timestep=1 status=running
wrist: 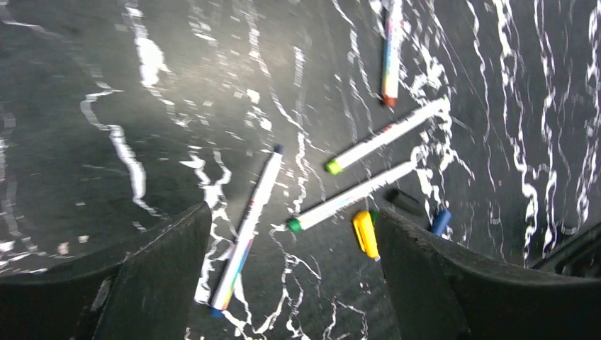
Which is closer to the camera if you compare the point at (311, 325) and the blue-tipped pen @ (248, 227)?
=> The blue-tipped pen @ (248, 227)
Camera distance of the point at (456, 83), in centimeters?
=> 28.5 centimeters
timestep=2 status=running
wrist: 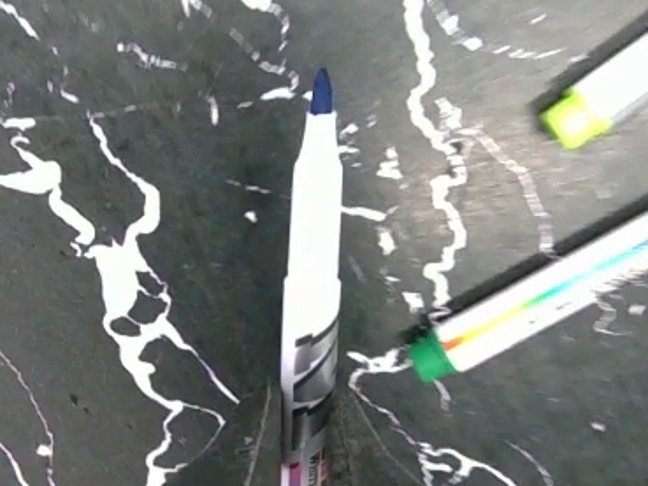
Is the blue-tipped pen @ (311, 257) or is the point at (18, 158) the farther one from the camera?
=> The point at (18, 158)
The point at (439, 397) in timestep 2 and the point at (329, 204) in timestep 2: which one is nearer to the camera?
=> The point at (329, 204) in timestep 2
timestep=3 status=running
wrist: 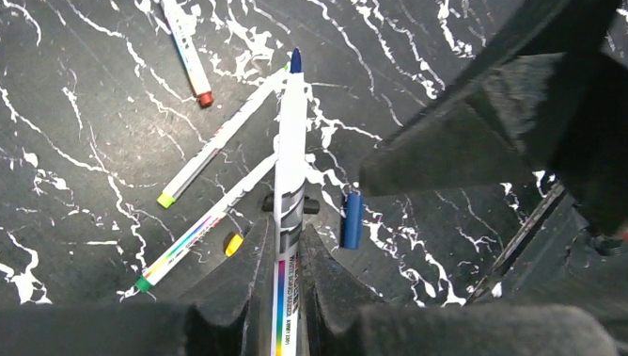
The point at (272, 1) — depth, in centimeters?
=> 30.4 centimeters
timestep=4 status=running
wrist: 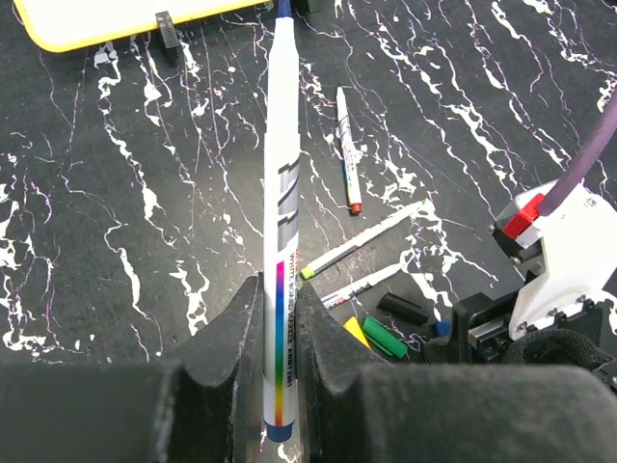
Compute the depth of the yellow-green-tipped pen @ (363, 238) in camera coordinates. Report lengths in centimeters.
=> 36.4 centimeters
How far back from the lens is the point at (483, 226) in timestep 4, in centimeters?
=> 39.4 centimeters
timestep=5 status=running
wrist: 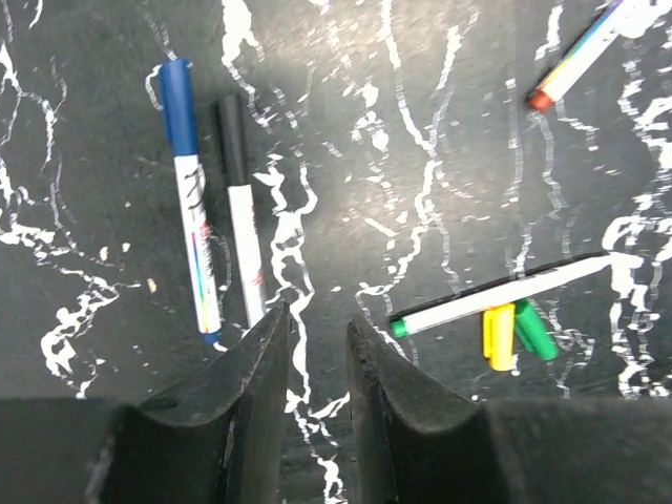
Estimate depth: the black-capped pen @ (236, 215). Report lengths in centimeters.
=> 21.9 centimeters
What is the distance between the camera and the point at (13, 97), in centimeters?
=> 19.7 centimeters
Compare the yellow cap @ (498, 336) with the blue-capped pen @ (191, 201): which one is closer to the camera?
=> The blue-capped pen
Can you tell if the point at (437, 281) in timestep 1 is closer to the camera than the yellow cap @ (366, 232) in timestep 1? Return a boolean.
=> True
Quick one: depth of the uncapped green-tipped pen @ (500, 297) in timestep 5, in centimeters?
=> 25.3 centimeters
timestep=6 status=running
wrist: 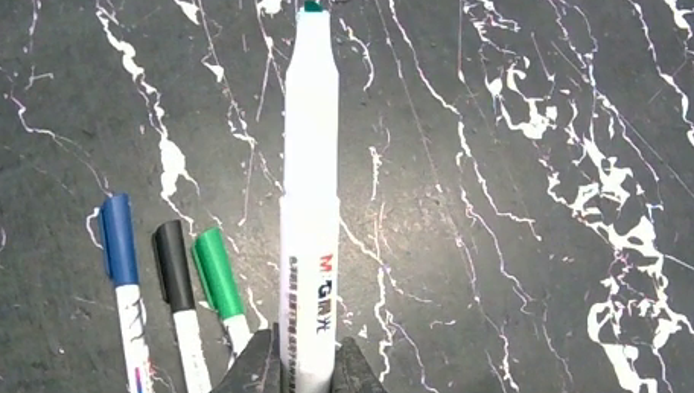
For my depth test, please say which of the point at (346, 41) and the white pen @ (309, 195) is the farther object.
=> The point at (346, 41)
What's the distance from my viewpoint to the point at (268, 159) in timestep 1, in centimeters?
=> 22.7 centimeters
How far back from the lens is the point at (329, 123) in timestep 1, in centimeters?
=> 24.1 centimeters
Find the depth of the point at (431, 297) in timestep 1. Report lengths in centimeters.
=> 8.2 centimeters
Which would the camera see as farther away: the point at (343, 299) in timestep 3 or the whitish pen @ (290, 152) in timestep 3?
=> The whitish pen @ (290, 152) in timestep 3
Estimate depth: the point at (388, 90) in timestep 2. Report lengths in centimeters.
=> 14.8 centimeters
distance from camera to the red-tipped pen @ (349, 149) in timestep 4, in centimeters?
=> 38.5 centimeters
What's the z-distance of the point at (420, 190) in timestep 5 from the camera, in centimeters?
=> 23.5 centimeters
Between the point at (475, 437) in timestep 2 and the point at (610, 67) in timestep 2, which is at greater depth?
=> The point at (475, 437) in timestep 2
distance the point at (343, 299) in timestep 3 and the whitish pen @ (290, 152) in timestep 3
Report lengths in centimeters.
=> 6.1 centimeters
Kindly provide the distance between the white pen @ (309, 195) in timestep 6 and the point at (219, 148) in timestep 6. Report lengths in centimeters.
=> 22.3 centimeters
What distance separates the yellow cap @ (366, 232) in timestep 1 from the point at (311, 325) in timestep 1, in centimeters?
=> 9.5 centimeters
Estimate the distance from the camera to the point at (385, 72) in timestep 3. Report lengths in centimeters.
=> 33.9 centimeters
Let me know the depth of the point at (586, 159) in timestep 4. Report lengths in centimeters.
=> 20.4 centimeters
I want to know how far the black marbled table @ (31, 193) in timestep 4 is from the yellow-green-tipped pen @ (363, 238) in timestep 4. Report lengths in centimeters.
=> 28.6 centimeters
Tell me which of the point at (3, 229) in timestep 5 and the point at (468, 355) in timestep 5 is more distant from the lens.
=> The point at (468, 355) in timestep 5
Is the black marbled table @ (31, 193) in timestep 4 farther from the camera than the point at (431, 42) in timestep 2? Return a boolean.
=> True
